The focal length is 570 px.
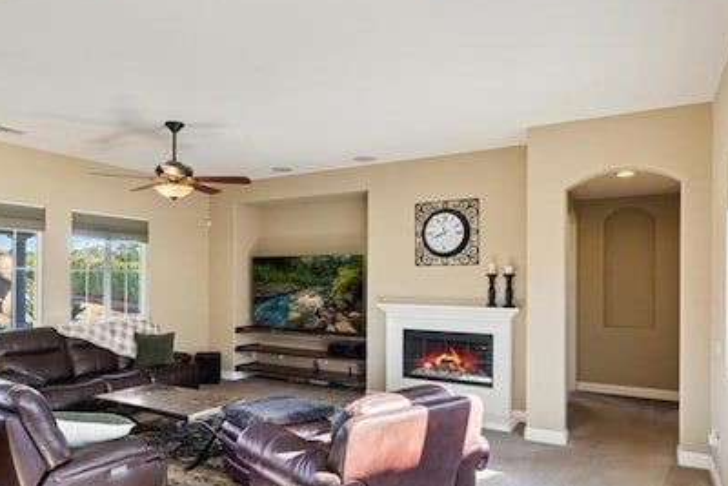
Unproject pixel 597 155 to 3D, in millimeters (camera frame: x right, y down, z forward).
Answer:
(2050, -763, 5390)

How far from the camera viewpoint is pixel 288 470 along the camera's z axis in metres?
2.84

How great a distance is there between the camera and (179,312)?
312 inches

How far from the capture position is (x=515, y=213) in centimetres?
636

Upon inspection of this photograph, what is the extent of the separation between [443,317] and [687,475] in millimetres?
2637

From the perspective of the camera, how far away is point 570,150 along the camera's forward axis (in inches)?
217

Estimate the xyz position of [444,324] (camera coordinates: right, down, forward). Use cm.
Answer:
(88, 93, 647)

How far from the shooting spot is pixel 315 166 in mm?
7307

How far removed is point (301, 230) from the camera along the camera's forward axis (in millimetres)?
8424

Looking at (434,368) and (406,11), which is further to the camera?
(434,368)

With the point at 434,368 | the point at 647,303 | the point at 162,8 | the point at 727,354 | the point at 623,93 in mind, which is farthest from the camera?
the point at 647,303

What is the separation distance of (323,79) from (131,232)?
4224mm

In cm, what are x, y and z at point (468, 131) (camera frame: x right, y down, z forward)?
(100, -108, 583)

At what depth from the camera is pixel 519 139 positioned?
6100mm

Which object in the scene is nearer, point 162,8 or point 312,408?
point 162,8

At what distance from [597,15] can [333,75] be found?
5.50 feet

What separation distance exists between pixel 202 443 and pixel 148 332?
7.74ft

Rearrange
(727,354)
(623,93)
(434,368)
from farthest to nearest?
1. (434,368)
2. (623,93)
3. (727,354)

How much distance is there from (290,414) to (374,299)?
3.11m

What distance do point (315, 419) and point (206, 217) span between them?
198 inches

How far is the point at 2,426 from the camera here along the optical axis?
249cm

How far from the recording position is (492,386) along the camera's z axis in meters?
6.17

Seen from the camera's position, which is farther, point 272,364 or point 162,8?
point 272,364
